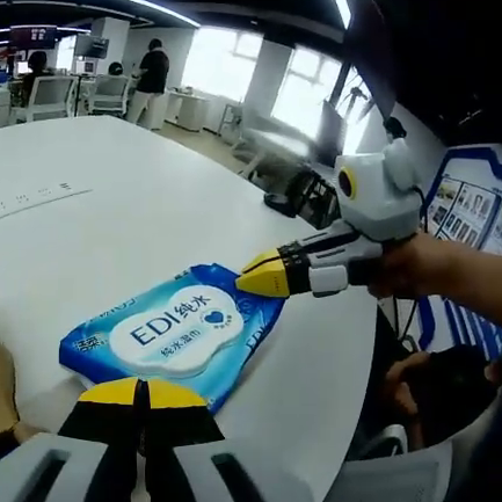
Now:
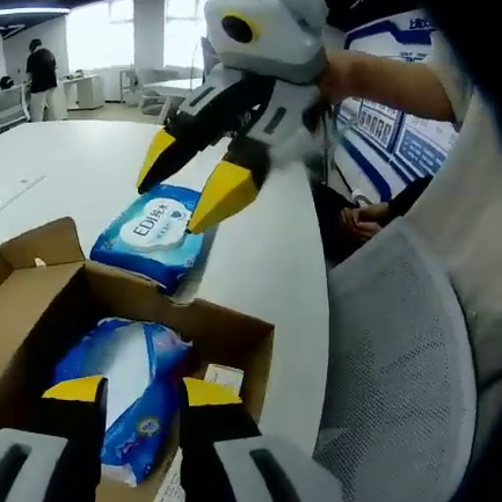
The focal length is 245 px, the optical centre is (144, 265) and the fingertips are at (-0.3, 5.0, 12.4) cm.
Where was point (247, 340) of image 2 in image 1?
out of view
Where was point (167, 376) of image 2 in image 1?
out of view
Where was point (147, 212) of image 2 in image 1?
[171, 305]
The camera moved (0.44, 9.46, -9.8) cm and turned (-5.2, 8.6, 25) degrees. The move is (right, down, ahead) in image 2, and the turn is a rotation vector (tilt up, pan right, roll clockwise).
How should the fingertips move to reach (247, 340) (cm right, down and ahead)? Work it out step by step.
In image 1: out of view, so can't triangulate
Depth ~ 16.4 cm
Right of the camera ~ 7.7 cm
Down from the camera ~ 5.5 cm
From the fingertips = (right, down, depth) - fingertips = (7.7, 5.5, 16.4) - (-0.3, 5.0, 12.4) = (8.0, 0.5, 4.0) cm
Between the fingers? no
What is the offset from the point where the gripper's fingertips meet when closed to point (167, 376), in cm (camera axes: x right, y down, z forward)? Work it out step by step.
In image 1: out of view, so can't triangulate
Depth ~ 16.3 cm
Right of the camera ~ 1.7 cm
Down from the camera ~ 7.9 cm
From the fingertips = (right, down, depth) - fingertips = (1.7, 7.9, 16.3) - (-0.3, 5.0, 12.4) = (2.0, 2.9, 3.9) cm
Between the fingers? no
